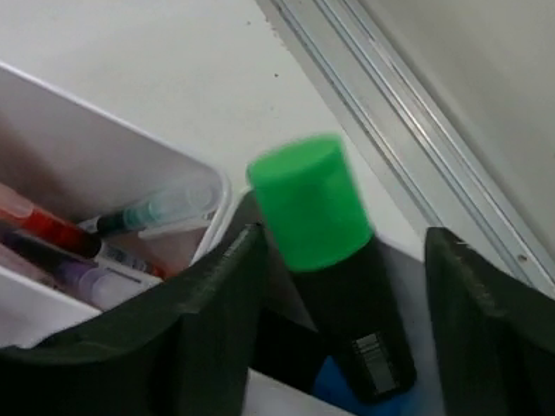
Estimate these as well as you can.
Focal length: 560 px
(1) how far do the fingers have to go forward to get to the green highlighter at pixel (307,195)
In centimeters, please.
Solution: approx. 0.6 centimetres
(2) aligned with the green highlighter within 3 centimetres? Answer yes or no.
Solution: yes
